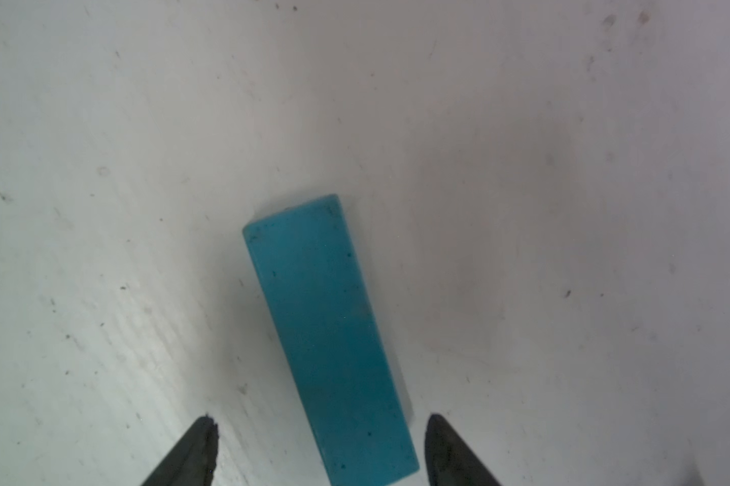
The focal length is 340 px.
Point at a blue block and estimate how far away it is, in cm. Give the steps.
Pixel: (301, 250)
Edge pixels: (289, 366), (378, 335)
Apparent span = √((378 − 289)² + (366 − 335)²) = 94 px
True span ≈ 2.9 cm
Depth = focal length × true span / apparent span = 340 × 2.9 / 94 = 10.5 cm
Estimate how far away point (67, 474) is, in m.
0.106
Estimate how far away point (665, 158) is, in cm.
13.1
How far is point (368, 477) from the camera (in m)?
0.112
